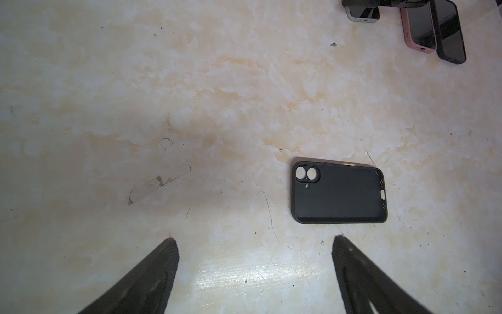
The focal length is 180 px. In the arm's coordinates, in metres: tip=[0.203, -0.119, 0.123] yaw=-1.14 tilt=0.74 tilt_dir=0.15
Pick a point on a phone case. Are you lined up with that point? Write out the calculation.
Phone case: at (342, 196)
Going straight down, the gripper lands at: (227, 221)
Gap right in the picture ≈ 0.160 m
Gap up in the picture ≈ 0.024 m
Picture right, in the arm's axes = (cos(yaw), sin(yaw)) = (cos(-1.14), sin(-1.14)) = (0.418, -0.909)
Picture up, in the arm's axes = (-sin(yaw), cos(yaw)) = (0.909, 0.418)
Move = gap right × picture right + gap up × picture up = 0.160 × (0.418, -0.909) + 0.024 × (0.909, 0.418) = (0.089, -0.135) m
Target = tip + move = (0.203, -0.119) + (0.089, -0.135) = (0.292, -0.254) m
Distance to move = √(0.089² + (-0.135)²) = 0.162 m
Lined up (within 0.02 m)? 0.162 ≥ 0.02, so no
